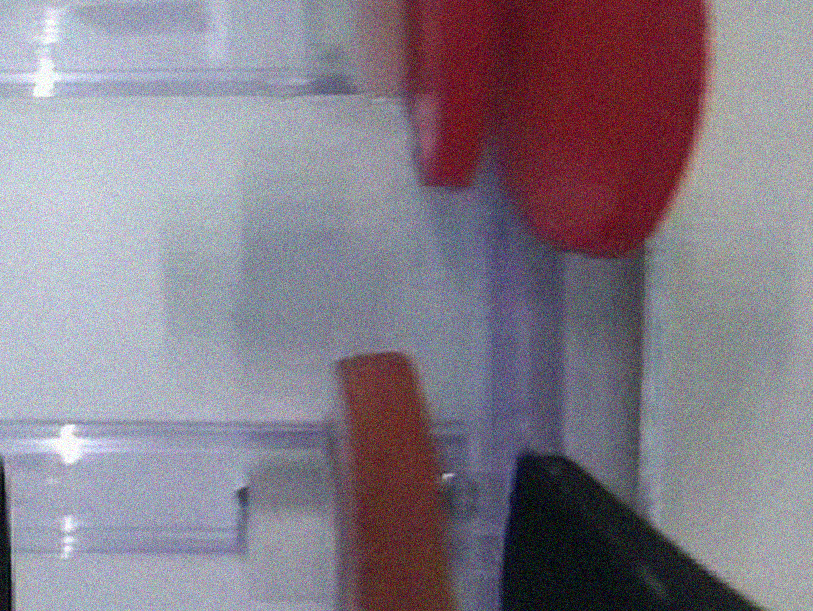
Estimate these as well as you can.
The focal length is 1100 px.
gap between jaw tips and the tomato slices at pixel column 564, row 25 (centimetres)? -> roughly 11.0 centimeters
